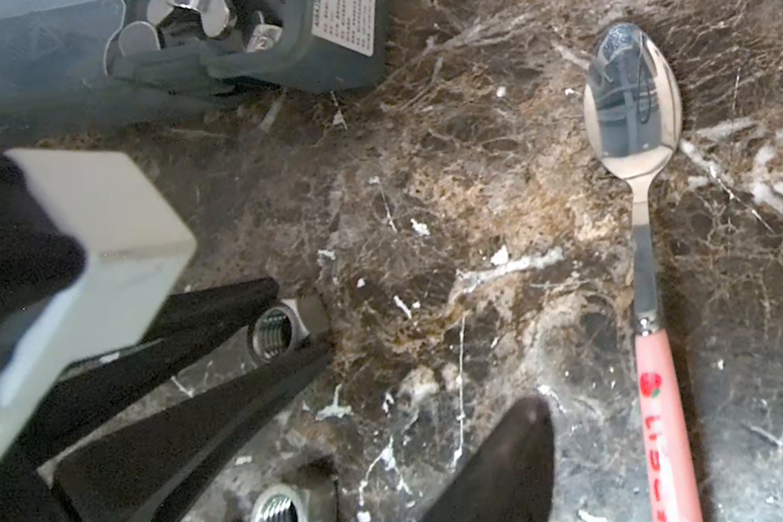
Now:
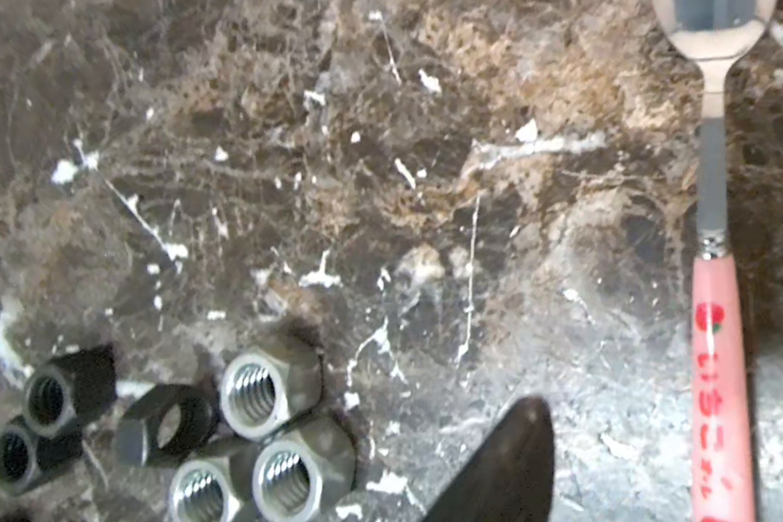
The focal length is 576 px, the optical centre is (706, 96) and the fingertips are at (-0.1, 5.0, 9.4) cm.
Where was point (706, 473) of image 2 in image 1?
out of view
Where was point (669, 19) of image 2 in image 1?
[600, 151]
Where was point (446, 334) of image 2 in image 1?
[443, 442]
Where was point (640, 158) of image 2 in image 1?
[591, 264]
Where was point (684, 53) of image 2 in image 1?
[617, 174]
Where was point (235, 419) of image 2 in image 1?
out of view
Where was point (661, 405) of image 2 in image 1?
[626, 474]
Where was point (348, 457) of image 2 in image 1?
out of view
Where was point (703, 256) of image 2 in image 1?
[642, 334]
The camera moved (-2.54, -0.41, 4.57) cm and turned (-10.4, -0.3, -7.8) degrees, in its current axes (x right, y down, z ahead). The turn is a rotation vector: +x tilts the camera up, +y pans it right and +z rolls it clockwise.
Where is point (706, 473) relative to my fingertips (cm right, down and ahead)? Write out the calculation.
Match in image 1: out of view, so can't triangulate
Estimated depth ≈ 14.0 cm
Right of the camera ≈ 0.0 cm
Down from the camera ≈ 8.6 cm
Offset = (right, down, depth) − fingertips = (0.0, 8.6, 14.0) − (-0.1, 5.0, 9.4) = (0.1, 3.6, 4.6) cm
Between the fingers? no
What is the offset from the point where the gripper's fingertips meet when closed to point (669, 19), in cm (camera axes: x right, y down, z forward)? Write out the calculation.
Match in image 1: (600, 151)
Lens distortion: small
Without the rotation = (600, 151) rotated by (10.4, 0.3, 7.8) degrees = (604, 32)
Parallax in x = 604 − 669 = -65 px
Pixels from centre = 604 − 706 = -102 px
Depth = (focal length × move right − pixels from centre × move ahead) / parallax = (576 × (-2.54) − (-102) × 4.57) / (-65) = (-1463.04 − (-466.14)) / (-65) = -996.9 / (-65) = 15.3 cm
Right of the camera = (x − centre x) × depth / focal length = (669 − 706) × 15.3 / 576 = -1.0 cm
Down from the camera = (y − centre y) × depth / focal length = (19 − 96) × 15.3 / 576 = -2.0 cm
Offset = (right, down, depth) − fingertips = (-1.0, -2.0, 15.3) − (-0.1, 5.0, 9.4) = (-0.9, -7.0, 5.9) cm
Between the fingers? no
